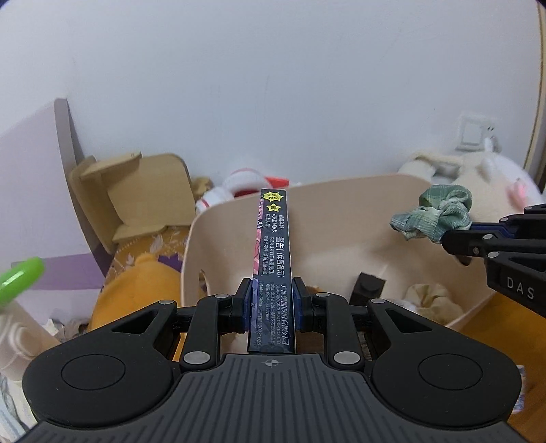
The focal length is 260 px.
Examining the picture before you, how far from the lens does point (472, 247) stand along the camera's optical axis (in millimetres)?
154

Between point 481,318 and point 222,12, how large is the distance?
565mm

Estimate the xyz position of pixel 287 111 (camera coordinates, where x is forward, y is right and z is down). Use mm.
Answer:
(390, 23, -183)

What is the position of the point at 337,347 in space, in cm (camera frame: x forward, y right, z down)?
(6.6, 1.9, 3.6)

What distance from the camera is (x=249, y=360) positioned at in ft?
0.20

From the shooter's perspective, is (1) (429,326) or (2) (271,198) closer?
(1) (429,326)

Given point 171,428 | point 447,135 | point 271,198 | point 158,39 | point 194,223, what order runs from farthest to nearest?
point 447,135 → point 158,39 → point 194,223 → point 271,198 → point 171,428

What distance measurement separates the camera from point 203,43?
1.000ft

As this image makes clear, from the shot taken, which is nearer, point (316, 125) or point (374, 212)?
point (374, 212)

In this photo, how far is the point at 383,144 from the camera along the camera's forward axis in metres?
0.44

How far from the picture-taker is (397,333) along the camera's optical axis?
68 millimetres

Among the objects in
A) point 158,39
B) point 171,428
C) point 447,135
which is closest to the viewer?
point 171,428

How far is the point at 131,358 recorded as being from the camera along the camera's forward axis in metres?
0.06

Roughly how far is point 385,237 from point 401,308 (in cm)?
28.4

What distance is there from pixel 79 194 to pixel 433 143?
68.0 cm

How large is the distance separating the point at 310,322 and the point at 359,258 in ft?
0.86

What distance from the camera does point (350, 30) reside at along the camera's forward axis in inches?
12.15

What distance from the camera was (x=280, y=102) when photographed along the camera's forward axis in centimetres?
37.9

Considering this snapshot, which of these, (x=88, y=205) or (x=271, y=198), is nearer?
(x=271, y=198)

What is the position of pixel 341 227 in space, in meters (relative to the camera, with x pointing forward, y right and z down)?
(0.328, 0.090, 0.005)

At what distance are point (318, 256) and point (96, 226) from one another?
0.38 m

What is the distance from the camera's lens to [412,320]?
0.252 ft

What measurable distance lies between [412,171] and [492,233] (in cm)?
25.8
